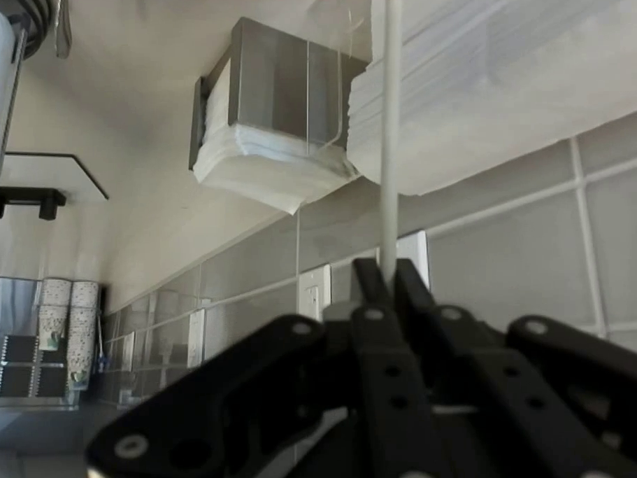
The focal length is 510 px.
Prompt: When you look at this photo, can you tell me which of the two, the surface at x=66, y=176 or the surface at x=150, y=465, is positioned farther away from the camera that took it?
Response: The surface at x=66, y=176 is further away.

Prompt: What's the as-the-crow-flies distance from the surface at x=428, y=17 to the surface at x=451, y=105?
Response: ~8.9 cm

Prompt: Estimate the distance between the camera and the surface at x=537, y=305.
Response: The surface at x=537, y=305 sits about 41.3 cm away.

